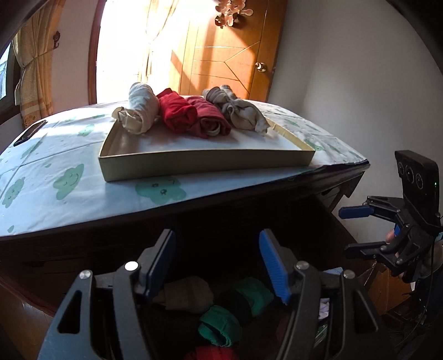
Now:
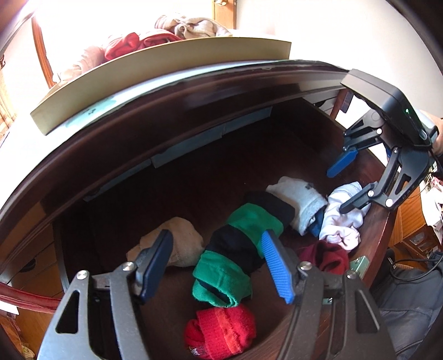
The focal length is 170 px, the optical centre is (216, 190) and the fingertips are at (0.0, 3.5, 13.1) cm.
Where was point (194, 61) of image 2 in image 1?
[239, 165]
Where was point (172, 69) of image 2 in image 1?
[221, 168]
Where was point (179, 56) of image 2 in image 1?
[229, 160]
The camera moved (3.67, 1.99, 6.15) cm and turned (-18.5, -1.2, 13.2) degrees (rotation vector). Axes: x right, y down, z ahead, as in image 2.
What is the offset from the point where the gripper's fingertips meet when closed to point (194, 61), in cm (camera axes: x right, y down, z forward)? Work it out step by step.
Match in image 1: (239, 165)
Lens distortion: too large to triangulate
Depth by eye ≈ 12.3 cm
Right of the camera ≈ -2.0 cm
Down from the camera ≈ -11.9 cm
From the fingertips = (right, down, depth) − fingertips = (-2.0, -11.9, 12.3) − (0.0, 3.5, 13.1) = (-2.0, -15.4, -0.8) cm
Would the fingertips close on that exact spot? no
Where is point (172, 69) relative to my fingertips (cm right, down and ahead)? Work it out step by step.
Match in image 1: (221, 168)
Lens distortion: too large to triangulate
Depth by eye ≈ 12.0 cm
Right of the camera ≈ -4.0 cm
Down from the camera ≈ -10.9 cm
From the fingertips = (right, down, depth) − fingertips = (-4.0, -10.9, 12.0) − (0.0, 3.5, 13.1) = (-4.0, -14.4, -1.1) cm
Would the fingertips close on that exact spot? no
